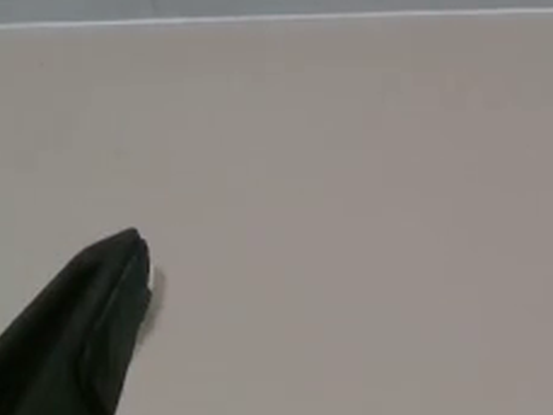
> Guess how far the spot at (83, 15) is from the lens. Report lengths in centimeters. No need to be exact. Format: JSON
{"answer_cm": 79}
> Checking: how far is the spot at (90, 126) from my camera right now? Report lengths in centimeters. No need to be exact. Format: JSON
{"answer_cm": 54}
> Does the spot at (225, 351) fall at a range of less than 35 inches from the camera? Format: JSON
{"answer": true}
